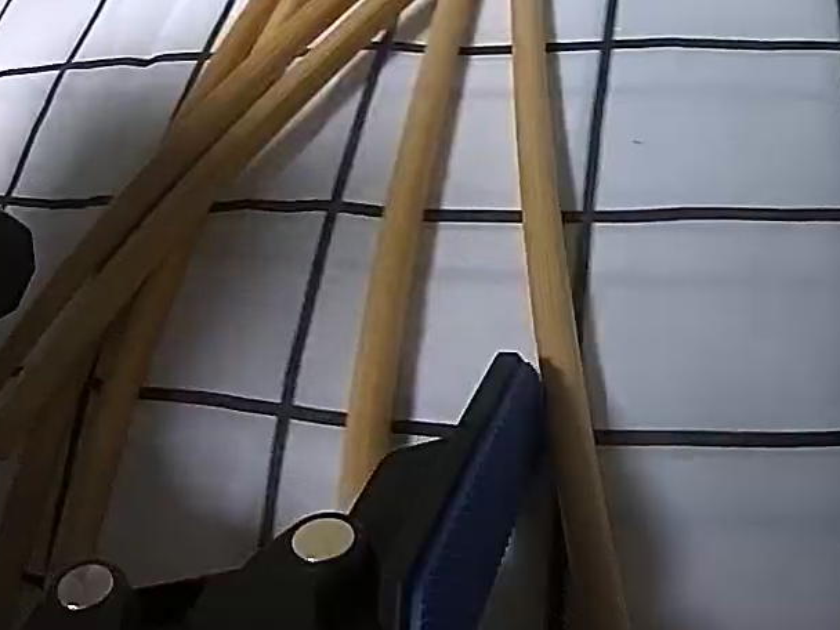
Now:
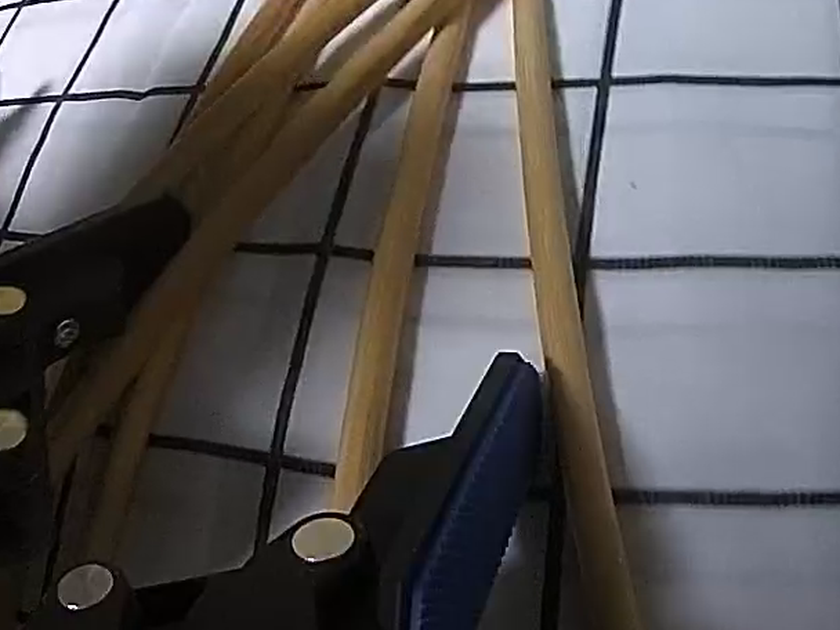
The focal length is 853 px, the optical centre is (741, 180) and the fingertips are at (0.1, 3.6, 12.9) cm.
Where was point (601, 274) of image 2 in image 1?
[601, 227]
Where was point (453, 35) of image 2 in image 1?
[460, 1]
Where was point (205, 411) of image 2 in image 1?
[213, 364]
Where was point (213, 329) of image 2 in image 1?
[223, 284]
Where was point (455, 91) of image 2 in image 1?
[462, 55]
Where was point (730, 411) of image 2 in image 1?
[728, 358]
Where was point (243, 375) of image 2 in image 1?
[252, 328]
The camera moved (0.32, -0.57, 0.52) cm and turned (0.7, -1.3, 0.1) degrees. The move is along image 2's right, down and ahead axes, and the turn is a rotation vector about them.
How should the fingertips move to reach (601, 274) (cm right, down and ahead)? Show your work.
Same point in image 1: (601, 227)
Lens distortion: small
Corrected for the turn = (601, 227) rotated by (-0.7, 1.3, -0.1) degrees = (621, 238)
Shift in y = 238 - 274 = -36 px
Pixels from centre = 238 - 180 = 58 px
Depth = (focal length * move down - pixels from centre * move ahead) / shift = (853 * (-0.57) - 58 * 0.52) / (-36) = (-486.21 - 30.16) / (-36) = -516.37 / (-36) = 14.3 cm
Right of the camera = (x - centre x) * depth / focal length = (601 - 741) * 14.3 / 853 = -2.3 cm
Down from the camera = (y - centre y) * depth / focal length = (274 - 180) * 14.3 / 853 = 1.6 cm
From the fingertips = (right, down, depth) - fingertips = (-2.3, 1.6, 14.3) - (0.1, 3.6, 12.9) = (-2.4, -2.0, 1.4) cm
Is that point where the fingertips would close? no
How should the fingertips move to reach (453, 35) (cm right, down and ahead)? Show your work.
Same point in image 1: (460, 1)
Lens distortion: too large to triangulate
Estimated depth: about 16.7 cm
Right of the camera: about -5.9 cm
Down from the camera: about -3.0 cm
From the fingertips = (right, down, depth) - fingertips = (-5.9, -3.0, 16.7) - (0.1, 3.6, 12.9) = (-6.0, -6.6, 3.8) cm
Is that point where the fingertips would close? no
